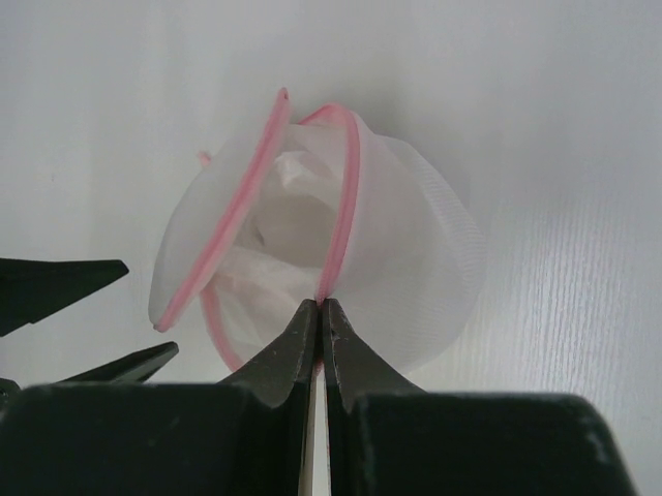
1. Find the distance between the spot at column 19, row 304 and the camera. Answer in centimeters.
21.4 centimeters.
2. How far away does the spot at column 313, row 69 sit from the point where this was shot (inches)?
11.6 inches.
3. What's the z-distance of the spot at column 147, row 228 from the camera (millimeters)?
347 millimeters.
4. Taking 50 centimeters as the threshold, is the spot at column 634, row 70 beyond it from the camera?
No.
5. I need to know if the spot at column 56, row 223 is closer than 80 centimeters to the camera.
Yes.
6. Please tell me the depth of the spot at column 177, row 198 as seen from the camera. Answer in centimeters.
33.5 centimeters.
